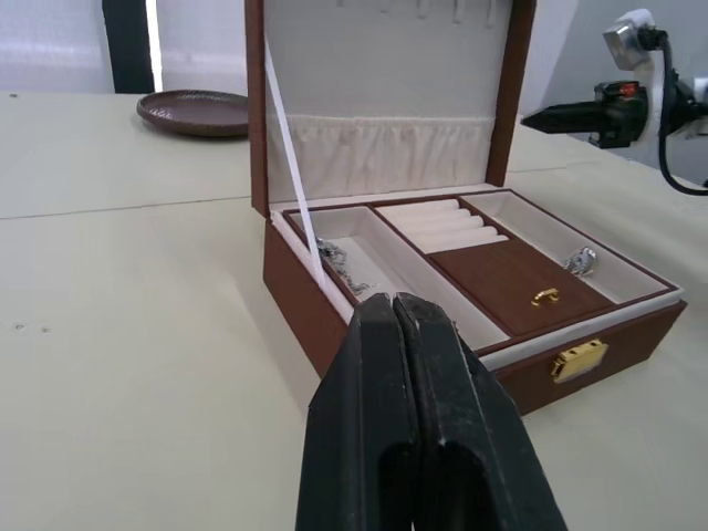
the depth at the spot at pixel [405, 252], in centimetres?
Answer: About 27.7 centimetres.
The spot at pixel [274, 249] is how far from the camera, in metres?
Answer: About 0.292 metres.
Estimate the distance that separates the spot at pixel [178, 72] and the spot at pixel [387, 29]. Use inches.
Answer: About 26.3 inches.
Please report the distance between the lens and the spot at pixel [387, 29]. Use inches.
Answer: About 12.4 inches.
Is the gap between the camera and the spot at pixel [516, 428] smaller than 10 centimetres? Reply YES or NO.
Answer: YES.
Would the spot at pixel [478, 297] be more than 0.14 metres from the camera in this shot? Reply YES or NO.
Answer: YES.
